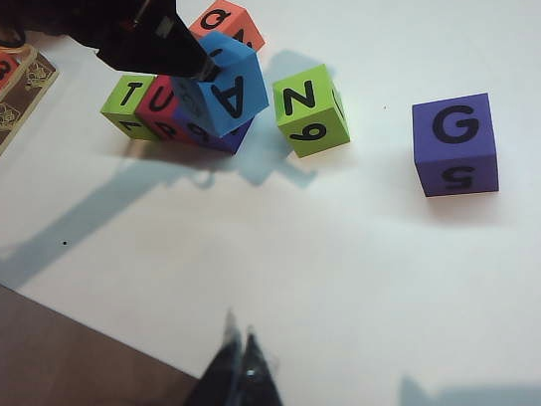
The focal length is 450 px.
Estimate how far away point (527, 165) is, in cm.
32.5
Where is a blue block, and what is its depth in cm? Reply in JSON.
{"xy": [220, 104], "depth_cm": 32.2}
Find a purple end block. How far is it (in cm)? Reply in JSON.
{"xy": [453, 139], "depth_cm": 30.2}
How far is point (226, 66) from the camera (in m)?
0.313
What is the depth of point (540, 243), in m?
0.295
